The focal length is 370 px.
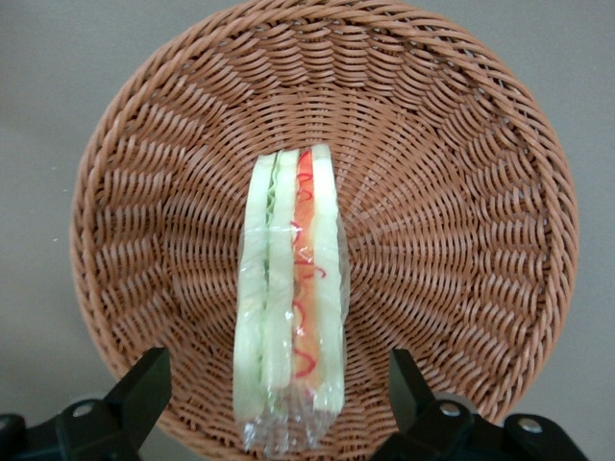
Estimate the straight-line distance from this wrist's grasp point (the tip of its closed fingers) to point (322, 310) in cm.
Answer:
2.6

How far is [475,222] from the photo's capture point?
0.825ft

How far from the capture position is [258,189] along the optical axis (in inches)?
7.76

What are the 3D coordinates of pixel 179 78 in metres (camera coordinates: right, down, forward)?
(-0.074, -0.089, 0.211)

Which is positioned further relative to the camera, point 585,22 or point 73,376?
point 73,376

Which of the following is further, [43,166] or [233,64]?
[43,166]

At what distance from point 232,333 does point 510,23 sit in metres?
0.282

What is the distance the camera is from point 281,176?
0.201 meters

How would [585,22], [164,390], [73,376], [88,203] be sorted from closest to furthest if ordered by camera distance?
[164,390]
[88,203]
[585,22]
[73,376]

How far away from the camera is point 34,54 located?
25.6 centimetres

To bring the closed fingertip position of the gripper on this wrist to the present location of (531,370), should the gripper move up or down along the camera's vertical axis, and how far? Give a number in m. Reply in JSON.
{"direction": "down", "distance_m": 0.027}

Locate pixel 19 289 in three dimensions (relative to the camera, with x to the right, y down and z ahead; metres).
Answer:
(-0.223, 0.041, 0.284)

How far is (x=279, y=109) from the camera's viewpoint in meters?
0.244

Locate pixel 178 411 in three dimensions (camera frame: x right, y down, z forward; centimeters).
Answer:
(-8.6, 11.5, 24.3)

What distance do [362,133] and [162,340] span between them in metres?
0.195

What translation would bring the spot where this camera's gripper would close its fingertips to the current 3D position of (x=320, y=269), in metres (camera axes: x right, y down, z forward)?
(0.017, -0.037, 0.010)

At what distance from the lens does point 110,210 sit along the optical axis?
8.97 inches

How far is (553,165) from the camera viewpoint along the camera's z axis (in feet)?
0.659

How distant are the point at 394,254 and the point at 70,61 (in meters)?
0.259

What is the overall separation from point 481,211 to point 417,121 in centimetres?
7.3

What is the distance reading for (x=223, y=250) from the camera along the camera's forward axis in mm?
260

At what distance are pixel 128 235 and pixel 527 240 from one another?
0.248 m

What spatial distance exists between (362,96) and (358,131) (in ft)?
0.073

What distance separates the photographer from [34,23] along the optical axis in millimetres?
253

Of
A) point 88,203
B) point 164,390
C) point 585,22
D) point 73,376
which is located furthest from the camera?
point 73,376

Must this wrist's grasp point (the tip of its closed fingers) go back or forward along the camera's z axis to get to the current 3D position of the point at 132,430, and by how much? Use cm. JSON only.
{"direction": "back", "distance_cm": 4.8}

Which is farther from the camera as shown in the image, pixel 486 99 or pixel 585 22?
pixel 585 22
